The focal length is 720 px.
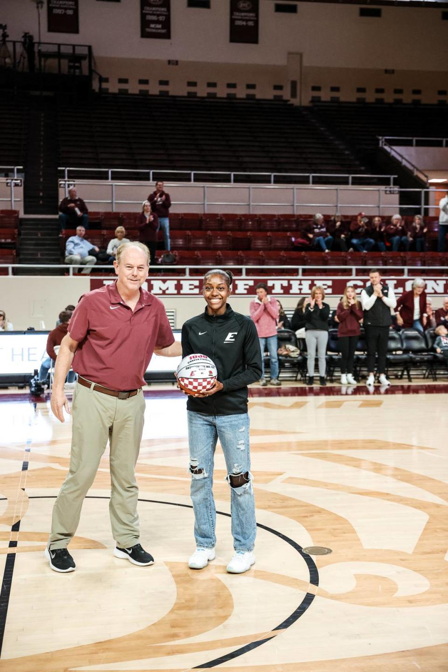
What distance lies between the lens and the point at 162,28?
85.1ft

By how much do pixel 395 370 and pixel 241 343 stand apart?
1041cm

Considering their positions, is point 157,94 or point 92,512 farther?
point 157,94

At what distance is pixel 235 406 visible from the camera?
161 inches

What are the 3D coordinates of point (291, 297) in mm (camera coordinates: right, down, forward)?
(1446, -820, 15328)

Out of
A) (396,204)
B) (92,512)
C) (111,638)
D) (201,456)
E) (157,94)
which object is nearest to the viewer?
(111,638)

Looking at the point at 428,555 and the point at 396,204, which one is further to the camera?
the point at 396,204

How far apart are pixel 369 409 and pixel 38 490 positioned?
5436 mm

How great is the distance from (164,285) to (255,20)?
53.1 feet

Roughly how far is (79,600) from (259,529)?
1.54 metres

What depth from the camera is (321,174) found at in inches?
810

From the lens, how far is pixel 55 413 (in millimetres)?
4152

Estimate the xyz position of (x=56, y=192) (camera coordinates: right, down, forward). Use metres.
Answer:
(-4.63, -3.95, 19.86)

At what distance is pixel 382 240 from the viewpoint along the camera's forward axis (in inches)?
700

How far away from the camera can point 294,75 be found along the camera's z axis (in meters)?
27.9

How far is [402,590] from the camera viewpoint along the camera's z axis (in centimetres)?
385

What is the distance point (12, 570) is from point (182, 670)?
1.58 meters

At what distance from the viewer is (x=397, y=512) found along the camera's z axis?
5.29 m

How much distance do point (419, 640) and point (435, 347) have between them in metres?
10.4

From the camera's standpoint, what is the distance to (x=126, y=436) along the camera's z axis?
4199mm

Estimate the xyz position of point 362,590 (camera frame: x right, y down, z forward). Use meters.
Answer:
(0.74, 1.36, 3.86)

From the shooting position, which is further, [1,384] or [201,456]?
[1,384]

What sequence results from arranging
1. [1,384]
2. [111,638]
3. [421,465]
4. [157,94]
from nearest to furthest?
[111,638] < [421,465] < [1,384] < [157,94]
